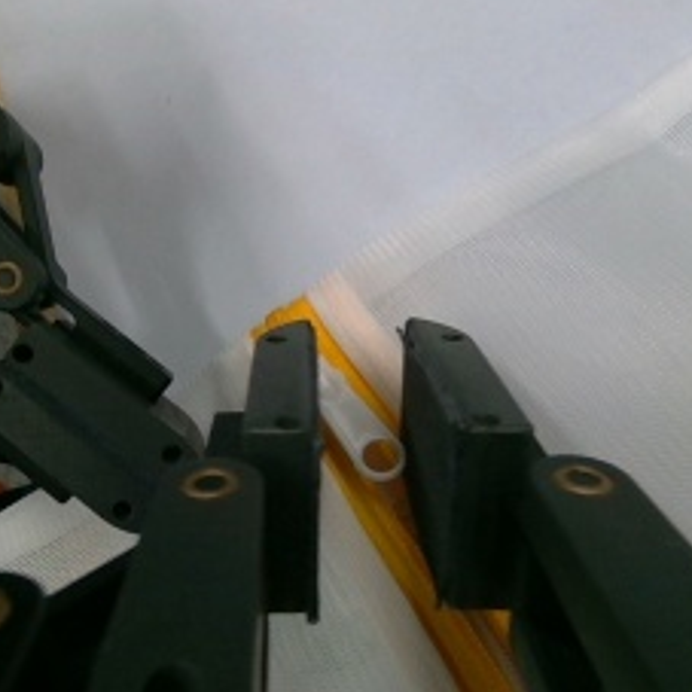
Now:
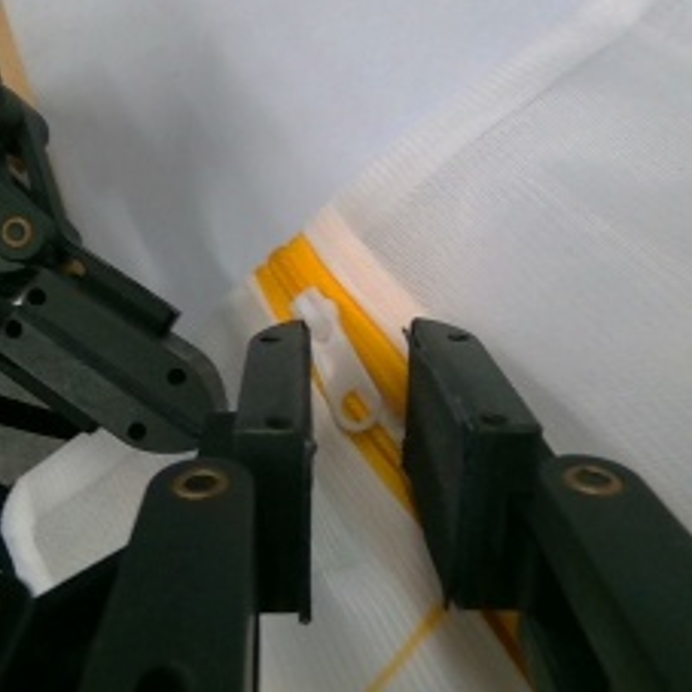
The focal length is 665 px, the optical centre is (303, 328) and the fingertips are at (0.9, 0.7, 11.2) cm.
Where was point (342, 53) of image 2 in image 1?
[355, 109]
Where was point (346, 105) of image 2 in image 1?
[355, 165]
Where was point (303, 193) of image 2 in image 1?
[306, 254]
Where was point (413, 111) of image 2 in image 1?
[427, 183]
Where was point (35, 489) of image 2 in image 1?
out of view
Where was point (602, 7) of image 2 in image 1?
[628, 119]
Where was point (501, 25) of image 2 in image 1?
[523, 109]
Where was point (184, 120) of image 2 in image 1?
[174, 150]
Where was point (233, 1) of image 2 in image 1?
[238, 31]
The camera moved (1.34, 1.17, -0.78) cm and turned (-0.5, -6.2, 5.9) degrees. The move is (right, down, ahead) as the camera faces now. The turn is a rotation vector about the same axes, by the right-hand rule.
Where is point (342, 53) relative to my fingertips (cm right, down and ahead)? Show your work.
Match in image 1: (355, 109)
Lens distortion: small
Corrected for the turn = (355, 109) rotated by (0.5, 6.2, -5.9) degrees = (405, 92)
Parallax in x = 405 - 342 = 63 px
Pixels from centre = 405 - 303 = 102 px
Depth = (focal length × move right - pixels from centre × move ahead) / parallax = (665 × 1.34 - 102 × (-0.78)) / 63 = (891.1 - (-79.56)) / 63 = 970.66 / 63 = 15.4 cm
Right of the camera = (x - centre x) × depth / focal length = (342 - 303) × 15.4 / 665 = 0.9 cm
Down from the camera = (y - centre y) × depth / focal length = (53 - 328) × 15.4 / 665 = -6.4 cm
From the fingertips = (right, down, depth) - fingertips = (0.9, -6.4, 15.4) - (0.9, 0.7, 11.2) = (0.0, -7.1, 4.2) cm
Between the fingers? no
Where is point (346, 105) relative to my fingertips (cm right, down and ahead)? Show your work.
Match in image 1: (355, 165)
Lens distortion: small
Corrected for the turn = (355, 165) rotated by (0.5, 6.2, -5.9) degrees = (411, 148)
Parallax in x = 411 - 346 = 65 px
Pixels from centre = 411 - 303 = 108 px
Depth = (focal length × move right - pixels from centre × move ahead) / parallax = (665 × 1.34 - 108 × (-0.78)) / 65 = (891.1 - (-84.24)) / 65 = 975.34 / 65 = 15.0 cm
Right of the camera = (x - centre x) × depth / focal length = (346 - 303) × 15.0 / 665 = 1.0 cm
Down from the camera = (y - centre y) × depth / focal length = (105 - 328) × 15.0 / 665 = -5.0 cm
From the fingertips = (right, down, depth) - fingertips = (1.0, -5.0, 15.0) - (0.9, 0.7, 11.2) = (0.1, -5.7, 3.8) cm
Between the fingers? no
